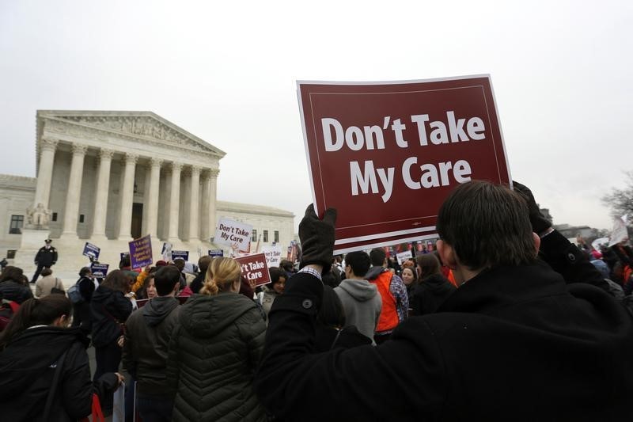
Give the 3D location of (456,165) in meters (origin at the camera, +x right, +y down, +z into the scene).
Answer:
(0.89, -0.29, 2.18)

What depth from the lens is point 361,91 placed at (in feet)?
7.07

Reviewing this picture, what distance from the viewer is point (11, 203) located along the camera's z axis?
36438 mm

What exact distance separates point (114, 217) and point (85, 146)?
7.95 meters

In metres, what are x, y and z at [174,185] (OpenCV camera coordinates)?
(-15.83, -2.82, 38.47)

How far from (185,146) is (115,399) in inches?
1555

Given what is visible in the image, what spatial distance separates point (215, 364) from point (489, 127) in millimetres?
2558

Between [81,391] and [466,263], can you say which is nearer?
[466,263]

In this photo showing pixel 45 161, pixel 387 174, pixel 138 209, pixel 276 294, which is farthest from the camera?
pixel 138 209

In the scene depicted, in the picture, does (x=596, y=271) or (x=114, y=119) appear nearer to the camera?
(x=596, y=271)

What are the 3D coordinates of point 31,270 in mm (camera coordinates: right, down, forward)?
(-18957, 3944, 22938)

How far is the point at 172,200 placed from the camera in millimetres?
38094

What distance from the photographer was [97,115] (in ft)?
113

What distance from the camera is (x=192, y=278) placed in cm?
777

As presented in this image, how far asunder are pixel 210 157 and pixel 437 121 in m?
42.3

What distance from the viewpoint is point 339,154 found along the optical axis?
1.99 metres

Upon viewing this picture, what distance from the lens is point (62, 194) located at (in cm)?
3491

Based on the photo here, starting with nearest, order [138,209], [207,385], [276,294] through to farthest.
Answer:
[207,385] → [276,294] → [138,209]

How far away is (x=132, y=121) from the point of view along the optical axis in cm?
3672

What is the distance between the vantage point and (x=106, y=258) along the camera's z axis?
28984 mm

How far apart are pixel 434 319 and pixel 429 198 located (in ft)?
4.17

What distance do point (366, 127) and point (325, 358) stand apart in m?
1.47
